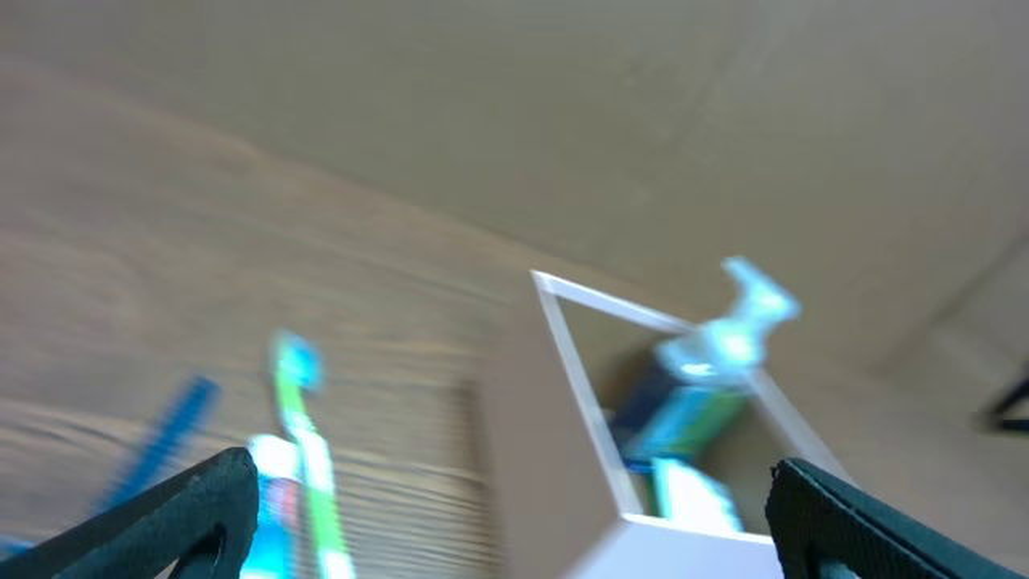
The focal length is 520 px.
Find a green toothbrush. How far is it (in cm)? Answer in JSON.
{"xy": [295, 354], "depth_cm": 31.2}
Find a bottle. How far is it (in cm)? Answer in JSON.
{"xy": [692, 388], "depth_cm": 35.2}
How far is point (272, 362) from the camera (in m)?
0.316
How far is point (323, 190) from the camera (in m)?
0.522
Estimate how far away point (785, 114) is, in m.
0.635
